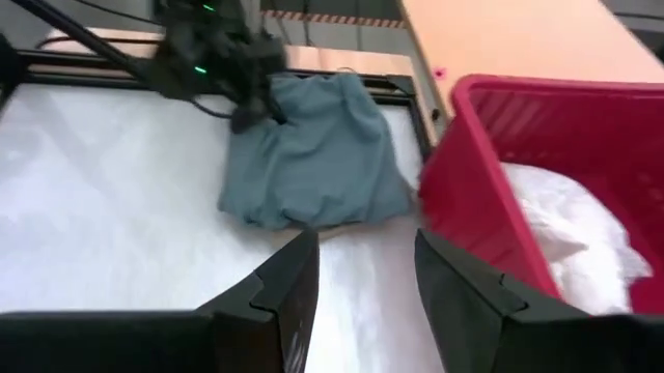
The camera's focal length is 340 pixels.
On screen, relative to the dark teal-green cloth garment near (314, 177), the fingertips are lower.
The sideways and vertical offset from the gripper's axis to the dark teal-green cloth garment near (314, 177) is 1.7 in to the left and 4.3 in down.
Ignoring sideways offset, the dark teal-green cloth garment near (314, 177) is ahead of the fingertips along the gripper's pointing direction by 15.1 in.
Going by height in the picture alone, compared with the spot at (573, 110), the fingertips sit lower.
